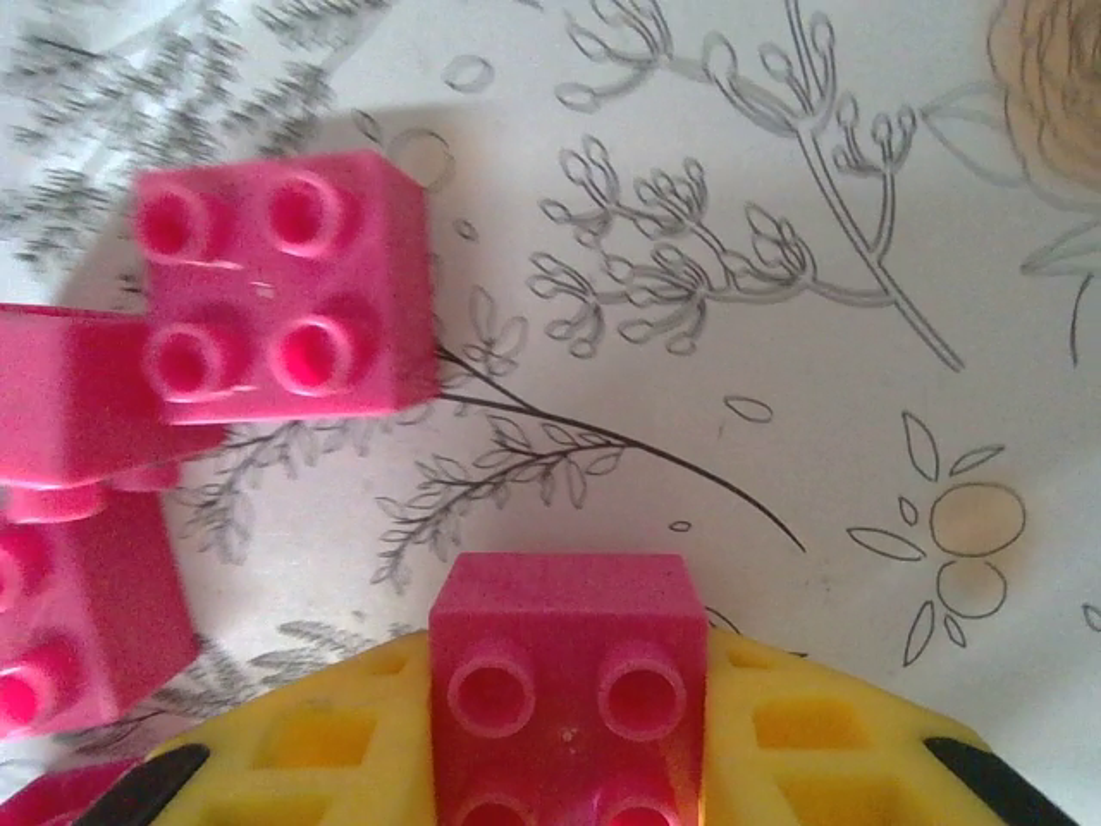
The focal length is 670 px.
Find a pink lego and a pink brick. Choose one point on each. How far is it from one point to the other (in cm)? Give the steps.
Pink lego: at (572, 654), depth ≈ 7.6 cm
Pink brick: at (97, 632), depth ≈ 9.0 cm
Offset across the image ≈ 6.4 cm
Depth offset = 9.0 − 7.6 = 1.4 cm
Distance = √(offset across the image² + depth offset²) = √(6.4² + 1.4²) = 6.6 cm
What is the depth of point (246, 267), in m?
0.079
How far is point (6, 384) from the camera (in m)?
0.072
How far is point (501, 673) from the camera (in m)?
0.077
